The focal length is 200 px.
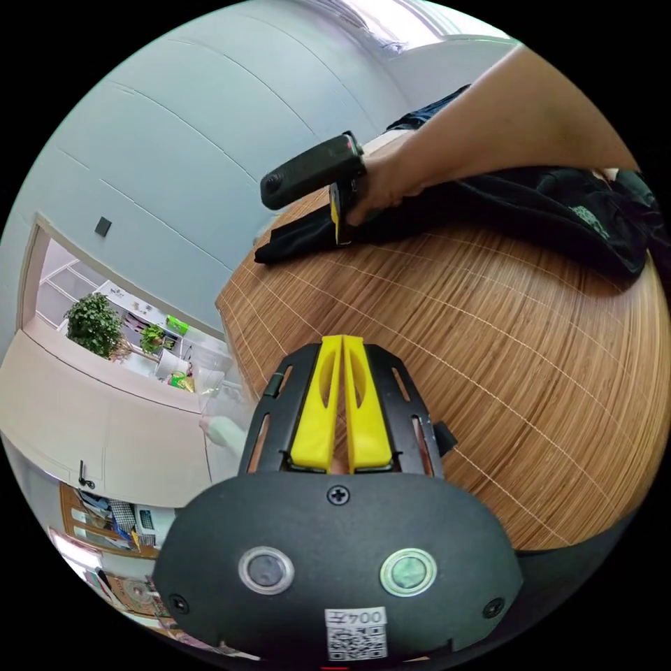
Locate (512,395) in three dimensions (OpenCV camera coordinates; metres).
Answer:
(0.291, 0.090, 0.248)

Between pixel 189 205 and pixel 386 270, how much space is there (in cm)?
189.6

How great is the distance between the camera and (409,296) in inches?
16.69

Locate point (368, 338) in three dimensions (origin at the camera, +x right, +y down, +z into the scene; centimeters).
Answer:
(6.4, -0.8, 44.5)

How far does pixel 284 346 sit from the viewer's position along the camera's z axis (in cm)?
60.0

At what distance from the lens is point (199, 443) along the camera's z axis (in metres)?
2.10

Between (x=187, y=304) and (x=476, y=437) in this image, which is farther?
(x=187, y=304)

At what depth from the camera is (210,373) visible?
2976mm

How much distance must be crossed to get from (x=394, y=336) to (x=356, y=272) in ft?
0.79

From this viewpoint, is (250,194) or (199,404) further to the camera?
(199,404)

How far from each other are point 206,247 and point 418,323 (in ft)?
6.64

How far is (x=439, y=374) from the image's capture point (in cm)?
33.4

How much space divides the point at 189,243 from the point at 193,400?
2.40 meters

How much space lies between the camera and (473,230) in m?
0.38

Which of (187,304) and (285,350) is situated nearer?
(285,350)

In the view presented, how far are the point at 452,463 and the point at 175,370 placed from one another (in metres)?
4.21

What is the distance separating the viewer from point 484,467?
0.765 ft

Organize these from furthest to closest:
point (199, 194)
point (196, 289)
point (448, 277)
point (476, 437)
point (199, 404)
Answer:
point (199, 404)
point (196, 289)
point (199, 194)
point (448, 277)
point (476, 437)

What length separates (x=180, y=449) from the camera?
177.6 centimetres

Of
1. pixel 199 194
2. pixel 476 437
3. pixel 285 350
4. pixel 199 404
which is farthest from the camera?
pixel 199 404

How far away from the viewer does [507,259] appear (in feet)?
1.04

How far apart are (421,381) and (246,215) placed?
207.3 centimetres

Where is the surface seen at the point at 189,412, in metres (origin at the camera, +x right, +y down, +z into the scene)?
(-2.239, 1.043, 2.322)
